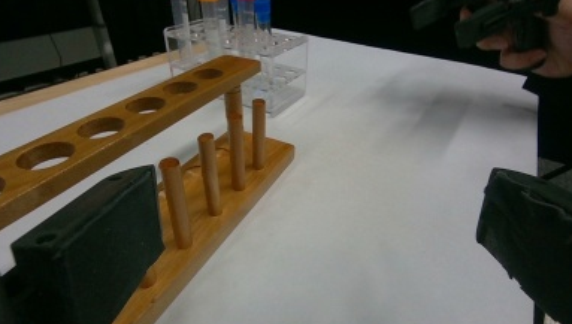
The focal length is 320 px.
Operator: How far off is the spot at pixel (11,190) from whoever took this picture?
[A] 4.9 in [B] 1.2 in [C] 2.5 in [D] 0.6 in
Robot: [A] 4.9 in
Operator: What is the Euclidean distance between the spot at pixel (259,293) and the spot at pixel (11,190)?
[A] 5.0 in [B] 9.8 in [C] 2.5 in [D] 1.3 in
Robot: [A] 5.0 in
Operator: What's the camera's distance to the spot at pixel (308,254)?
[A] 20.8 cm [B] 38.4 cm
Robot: [A] 20.8 cm
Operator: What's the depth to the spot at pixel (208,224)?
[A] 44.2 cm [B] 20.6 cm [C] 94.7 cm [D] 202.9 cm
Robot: [B] 20.6 cm
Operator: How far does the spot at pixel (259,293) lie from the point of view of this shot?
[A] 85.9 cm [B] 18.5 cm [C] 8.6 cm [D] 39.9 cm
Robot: [B] 18.5 cm
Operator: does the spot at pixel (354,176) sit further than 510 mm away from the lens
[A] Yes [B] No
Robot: [B] No
